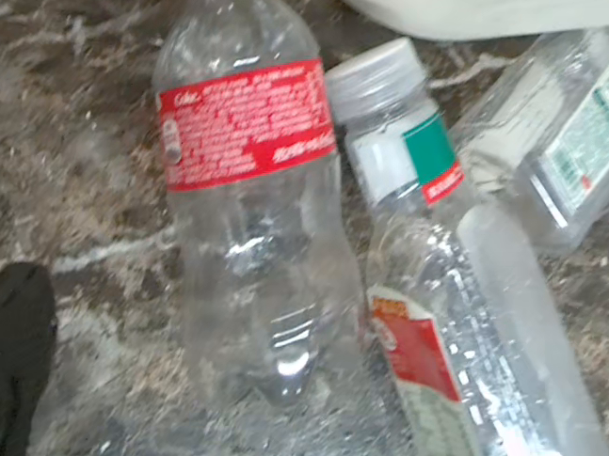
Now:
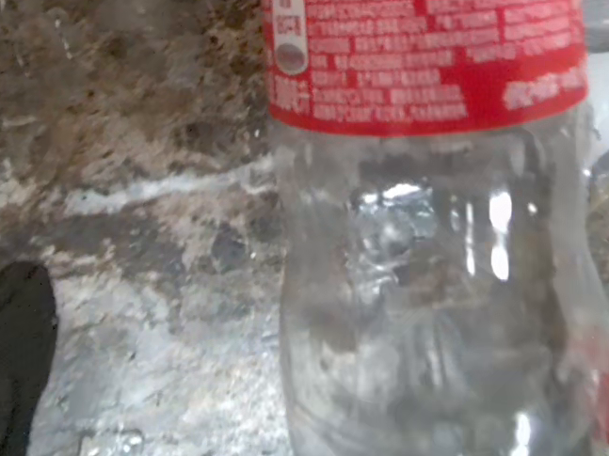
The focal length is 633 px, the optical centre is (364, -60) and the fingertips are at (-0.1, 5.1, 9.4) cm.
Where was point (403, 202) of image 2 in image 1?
[234, 220]
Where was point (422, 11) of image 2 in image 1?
[231, 121]
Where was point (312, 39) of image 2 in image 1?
[182, 144]
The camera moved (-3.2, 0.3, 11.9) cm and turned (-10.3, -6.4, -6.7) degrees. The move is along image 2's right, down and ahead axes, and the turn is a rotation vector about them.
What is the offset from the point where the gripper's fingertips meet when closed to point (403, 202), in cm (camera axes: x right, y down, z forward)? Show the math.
In image 1: (234, 220)
Lens distortion: small, but non-square pixels can throw off triangulation
Depth by eye ~ 10.2 cm
Right of the camera ~ 0.6 cm
Down from the camera ~ 4.0 cm
From the fingertips = (right, down, depth) - fingertips = (0.6, 4.0, 10.2) - (-0.1, 5.1, 9.4) = (0.7, -1.1, 0.8) cm
Would the fingertips close on that exact spot? maybe
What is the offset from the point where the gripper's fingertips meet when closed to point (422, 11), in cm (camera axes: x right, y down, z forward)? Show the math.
In image 1: (231, 121)
Lens distortion: small
Without the rotation = (231, 121) rotated by (10.3, 6.4, 6.7) degrees = (294, -11)
Shift in x = 294 - 422 = -128 px
Pixels from centre = 294 - 364 = -70 px
Depth = (focal length * move right - pixels from centre * move ahead) / shift = (633 * (-3.2) - (-70) * 11.9) / (-128) = (-2025.6 - (-833)) / (-128) = -1192.6 / (-128) = 9.3 cm
Right of the camera = (x - centre x) * depth / focal length = (422 - 364) * 9.3 / 633 = 0.9 cm
Down from the camera = (y - centre y) * depth / focal length = (11 - (-60)) * 9.3 / 633 = 1.0 cm
From the fingertips = (right, down, depth) - fingertips = (0.9, 1.0, 9.3) - (-0.1, 5.1, 9.4) = (1.0, -4.1, -0.1) cm
Would the fingertips close on that exact spot? no
